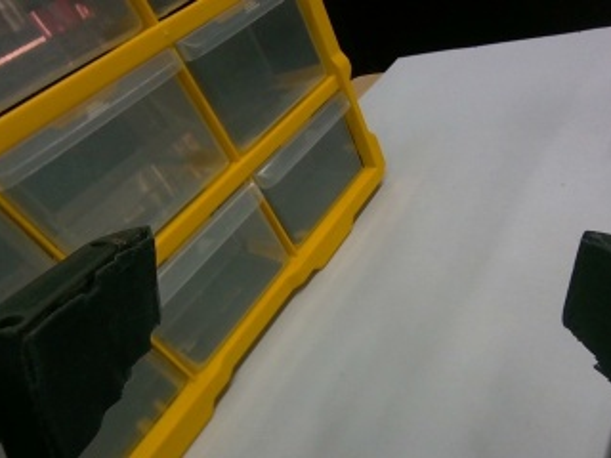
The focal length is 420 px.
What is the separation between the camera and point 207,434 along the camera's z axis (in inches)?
11.07

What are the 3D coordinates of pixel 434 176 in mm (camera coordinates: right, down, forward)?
(121, -49, 385)

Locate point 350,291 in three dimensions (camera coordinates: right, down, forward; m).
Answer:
(0.035, 0.048, 0.323)

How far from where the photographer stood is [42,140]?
201 millimetres

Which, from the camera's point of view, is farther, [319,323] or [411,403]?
[319,323]

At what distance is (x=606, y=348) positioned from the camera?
3.09 inches

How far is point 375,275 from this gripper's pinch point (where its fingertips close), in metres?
0.217

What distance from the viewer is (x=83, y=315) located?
0.222ft

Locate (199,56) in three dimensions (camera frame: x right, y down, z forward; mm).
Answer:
(-63, -103, 250)

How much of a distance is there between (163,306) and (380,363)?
14.0 centimetres

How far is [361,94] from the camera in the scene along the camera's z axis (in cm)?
62.1

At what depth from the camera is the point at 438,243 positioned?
12.66 inches

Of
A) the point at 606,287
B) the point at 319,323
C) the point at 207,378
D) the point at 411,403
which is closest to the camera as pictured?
the point at 606,287

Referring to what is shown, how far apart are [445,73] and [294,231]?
33.9 cm

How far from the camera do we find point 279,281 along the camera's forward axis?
330 mm

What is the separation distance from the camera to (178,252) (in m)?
0.262

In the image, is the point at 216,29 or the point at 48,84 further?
the point at 216,29

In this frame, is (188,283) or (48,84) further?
(188,283)

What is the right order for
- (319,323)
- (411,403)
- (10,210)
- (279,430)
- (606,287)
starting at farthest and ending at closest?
(319,323), (279,430), (411,403), (10,210), (606,287)

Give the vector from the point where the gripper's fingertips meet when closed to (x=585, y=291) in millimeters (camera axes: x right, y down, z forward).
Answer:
(43, 5, -31)

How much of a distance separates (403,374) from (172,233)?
0.549ft

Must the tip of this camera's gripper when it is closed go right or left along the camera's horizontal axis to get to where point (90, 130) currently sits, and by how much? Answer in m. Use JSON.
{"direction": "left", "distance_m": 0.122}

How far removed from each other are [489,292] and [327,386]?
124 millimetres

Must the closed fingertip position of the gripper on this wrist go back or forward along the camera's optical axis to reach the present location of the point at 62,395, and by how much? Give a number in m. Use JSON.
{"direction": "back", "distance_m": 0.050}

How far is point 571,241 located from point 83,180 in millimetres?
304

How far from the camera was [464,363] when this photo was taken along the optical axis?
0.795 feet

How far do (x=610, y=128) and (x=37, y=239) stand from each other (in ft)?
1.373
